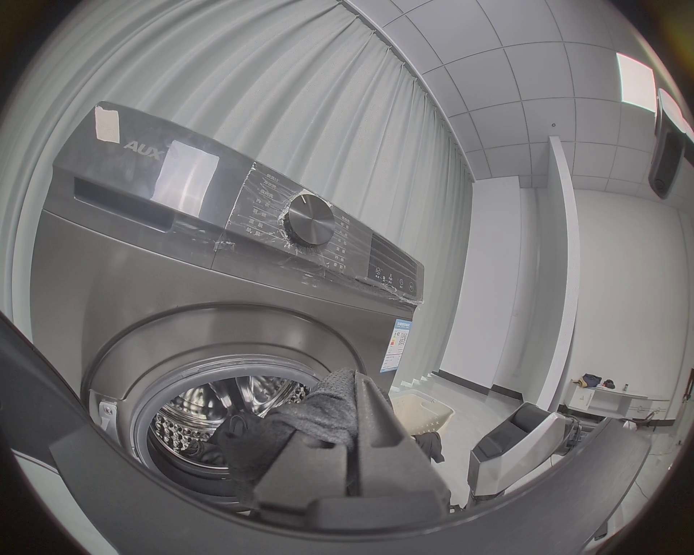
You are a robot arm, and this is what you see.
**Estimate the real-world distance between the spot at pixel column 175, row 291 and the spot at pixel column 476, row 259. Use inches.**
I get 110.3 in.

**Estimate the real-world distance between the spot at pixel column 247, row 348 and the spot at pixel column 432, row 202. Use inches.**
I get 67.5 in.

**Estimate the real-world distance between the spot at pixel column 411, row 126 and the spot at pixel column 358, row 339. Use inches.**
I get 66.9 in.

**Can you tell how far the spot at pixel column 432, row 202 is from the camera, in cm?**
About 148.3 cm from the camera.

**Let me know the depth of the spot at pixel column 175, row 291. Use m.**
Close to 0.134 m.

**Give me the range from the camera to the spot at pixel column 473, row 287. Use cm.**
Roughly 213.9 cm from the viewpoint.

